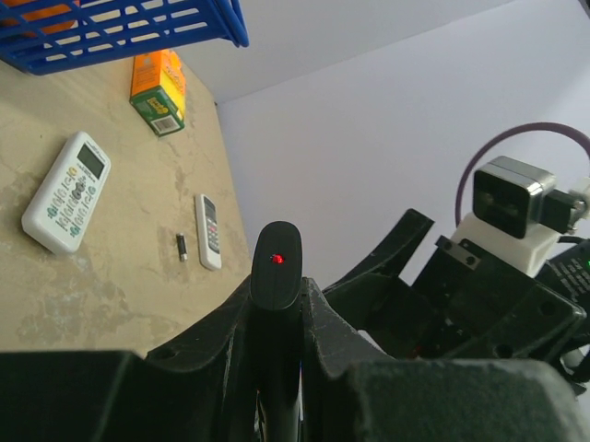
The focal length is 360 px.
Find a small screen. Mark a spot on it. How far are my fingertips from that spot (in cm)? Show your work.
Where the fingertips would meet: at (281, 283), depth ≈ 14.8 cm
Small screen: at (90, 161), depth ≈ 35.4 cm
Ahead = object depth - fingertip depth = 35.4 - 14.8 = 20.6 cm
Right of the fingertips ≈ -20.1 cm
Down from the fingertips ≈ -8.6 cm
Distance = sqrt(ahead^2 + right^2 + down^2) = sqrt(20.6^2 + (-20.1)^2 + (-8.6)^2) = 30.0 cm
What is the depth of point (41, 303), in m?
0.28
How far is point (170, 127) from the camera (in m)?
0.54
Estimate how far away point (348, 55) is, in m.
0.92
